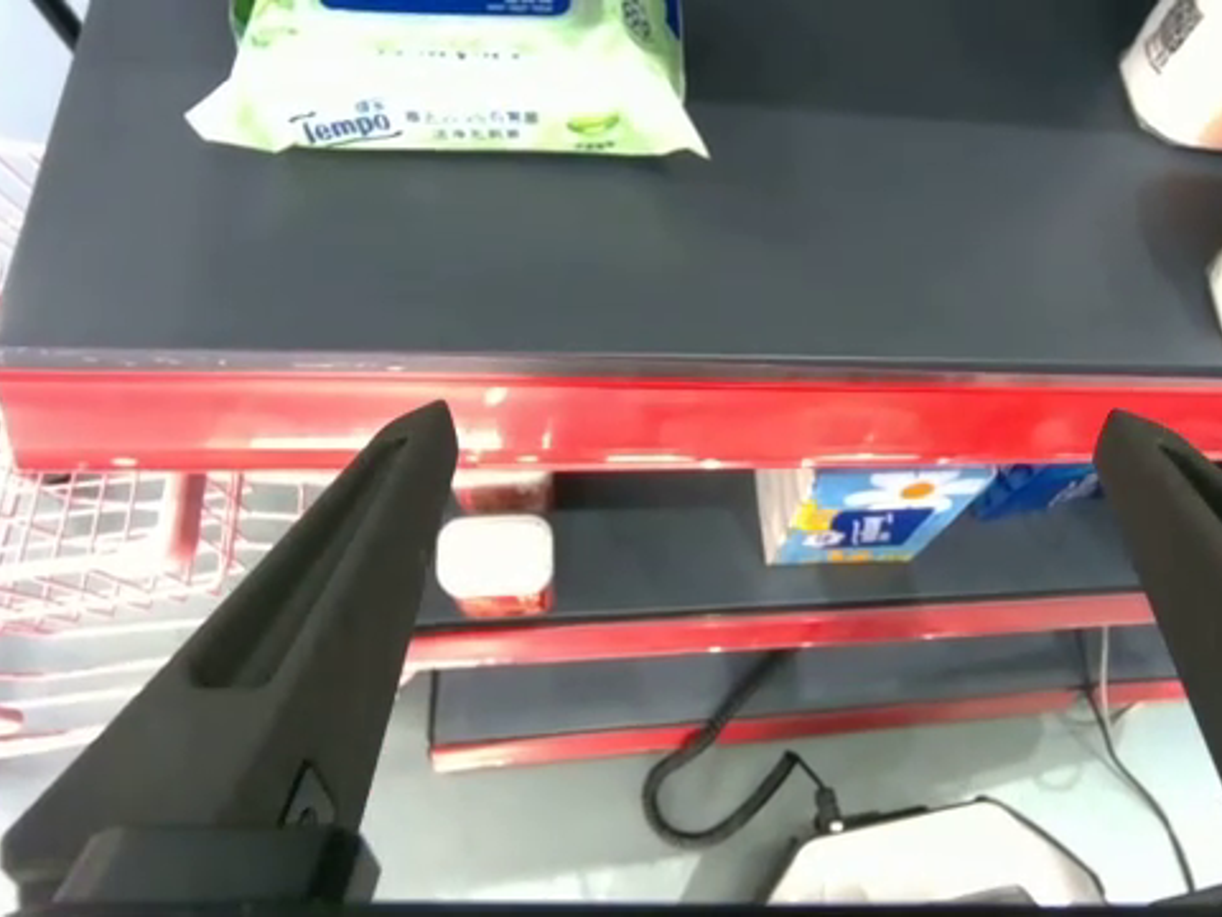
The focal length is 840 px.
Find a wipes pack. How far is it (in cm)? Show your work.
Position in the image: (367, 75)
Opposite edges: (230, 77), (683, 77)
Span in pixels = 683 − 230 = 453 px
True span ≈ 17.5 cm
Depth = focal length × true span ÷ span in pixels = 840 × 17.5 ÷ 453 = 32.5 cm
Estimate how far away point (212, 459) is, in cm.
32.0
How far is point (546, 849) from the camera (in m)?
1.094
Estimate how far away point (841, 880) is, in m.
1.008
